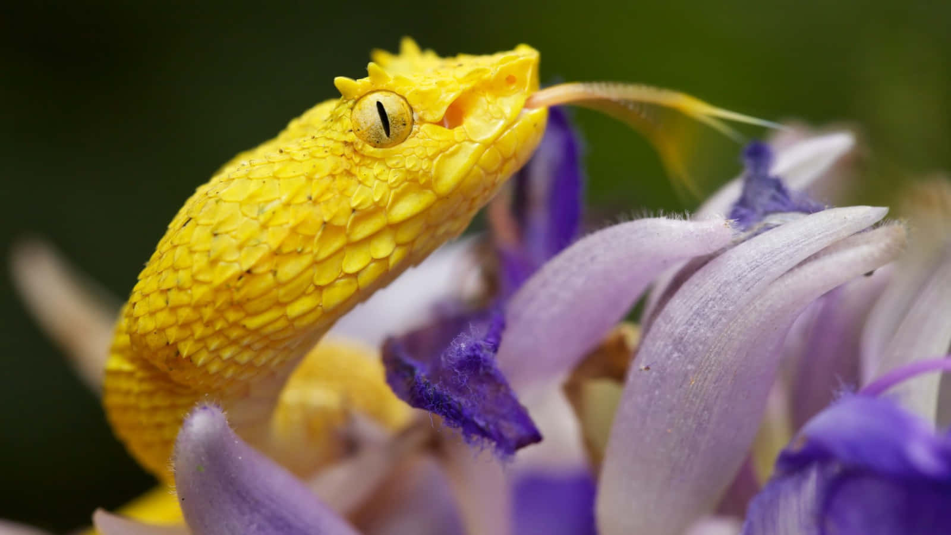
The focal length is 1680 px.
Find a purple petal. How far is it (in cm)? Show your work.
Location: (594, 292)
Edge pixels: (498, 361), (723, 220)
Apparent size = √((723 - 498)² + (361 - 220)²) = 266 px
Physical size ≈ 1.8 cm
Depth = focal length · physical size / apparent size = 1680 · 1.8 / 266 = 11.4 cm
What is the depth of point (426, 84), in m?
0.104
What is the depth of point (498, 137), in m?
0.104
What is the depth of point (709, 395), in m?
0.105
